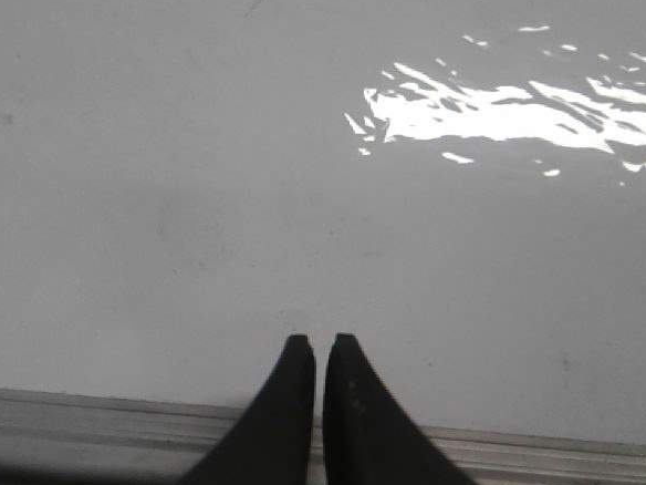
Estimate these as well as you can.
### The point at (414, 433) is it farther from camera than the point at (593, 32)?
no

### I'd like to know the distance between the point at (593, 32) and the point at (177, 427). [inches] Answer in a sentence.
A straight line from the point at (593, 32) to the point at (177, 427) would be 6.9 inches long.

### Find the distance between the point at (354, 71) and the camera. [inches] Answer in a sentence.
Along the camera's viewing axis, the point at (354, 71) is 6.9 inches out.

### Estimate how far from the lens the point at (424, 222) is. [inches] Answer in a sentence.
Relative to the camera, the point at (424, 222) sits at a depth of 6.6 inches.

### Measured from the camera, is the point at (407, 17) farther than the point at (177, 427)?
yes

### Report the depth value at the point at (90, 275). [inches] Answer in a sentence.
The distance between the lens and the point at (90, 275) is 6.5 inches.

### Find the distance between the point at (414, 433) and the point at (407, 17). [inches] Answer in a sentence.
A straight line from the point at (414, 433) to the point at (407, 17) would be 5.6 inches long.

### How much is the distance from the point at (424, 222) to the point at (354, 71), in inches? Answer in a sentence.
Measured point to point, the point at (424, 222) and the point at (354, 71) are 2.1 inches apart.

